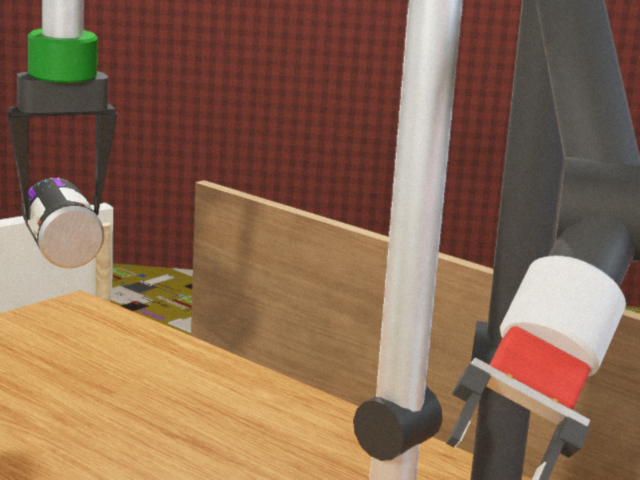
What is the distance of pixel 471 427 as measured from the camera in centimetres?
178.6

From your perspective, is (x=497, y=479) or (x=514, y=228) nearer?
(x=514, y=228)

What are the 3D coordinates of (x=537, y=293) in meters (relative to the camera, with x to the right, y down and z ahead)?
(0.148, 0.036, 0.826)

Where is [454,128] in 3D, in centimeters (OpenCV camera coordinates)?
(45.4, -37.6, 409.7)

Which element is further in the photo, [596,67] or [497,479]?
[497,479]

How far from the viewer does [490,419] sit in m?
1.243

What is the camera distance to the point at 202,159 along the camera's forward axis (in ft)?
13.752

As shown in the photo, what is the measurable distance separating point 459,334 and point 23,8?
2.758 m

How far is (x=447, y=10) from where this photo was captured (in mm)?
991

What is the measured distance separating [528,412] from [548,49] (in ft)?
1.405

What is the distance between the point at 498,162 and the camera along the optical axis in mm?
4122

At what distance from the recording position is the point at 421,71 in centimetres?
100.6

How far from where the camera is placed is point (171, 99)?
162.80 inches

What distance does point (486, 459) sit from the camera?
4.120 feet

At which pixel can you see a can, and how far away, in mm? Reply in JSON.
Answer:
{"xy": [63, 224], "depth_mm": 1339}

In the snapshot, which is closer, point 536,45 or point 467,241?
point 536,45

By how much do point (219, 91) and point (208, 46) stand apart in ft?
0.511

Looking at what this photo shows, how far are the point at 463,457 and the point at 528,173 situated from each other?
0.467 metres
